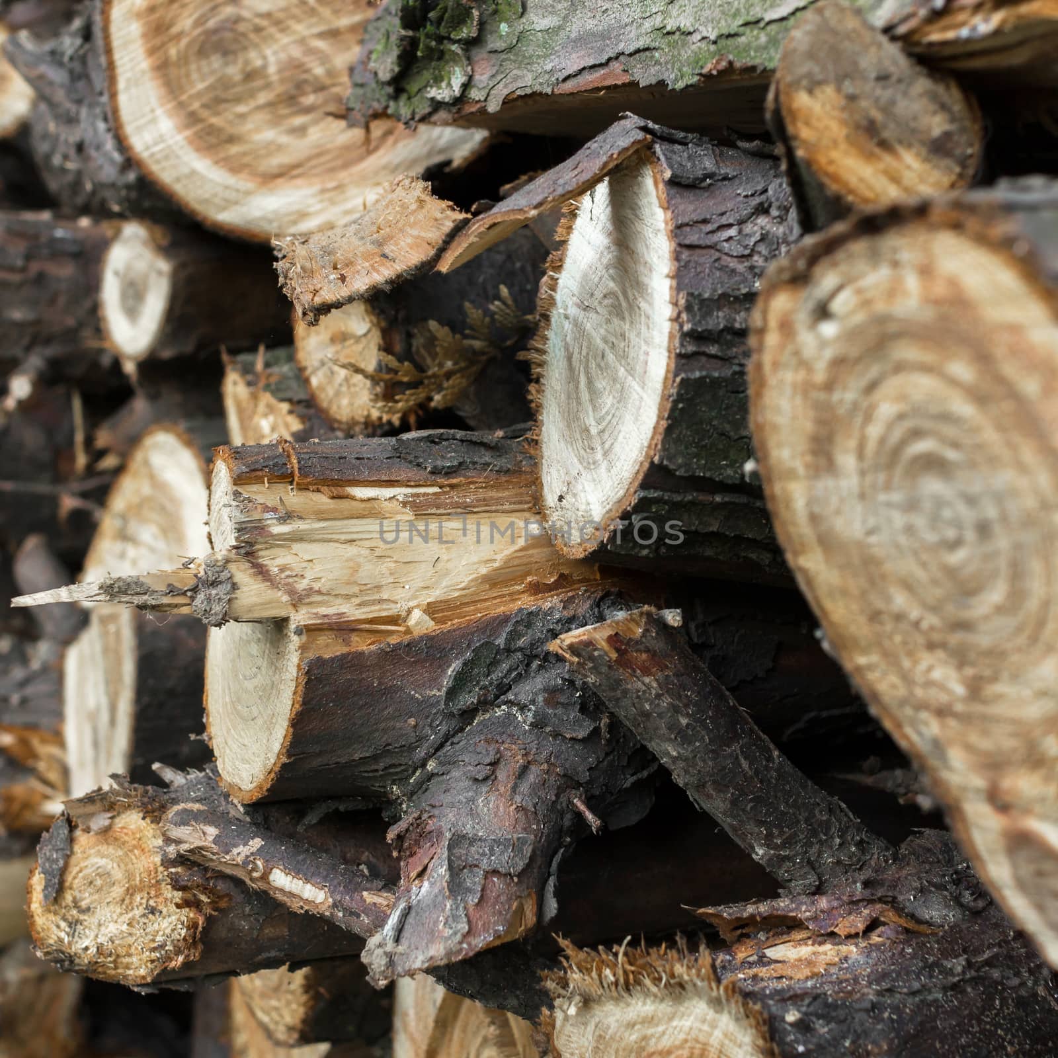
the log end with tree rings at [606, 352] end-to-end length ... 13 centimetres
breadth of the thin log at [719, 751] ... 3 centimetres
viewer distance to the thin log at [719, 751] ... 49 centimetres
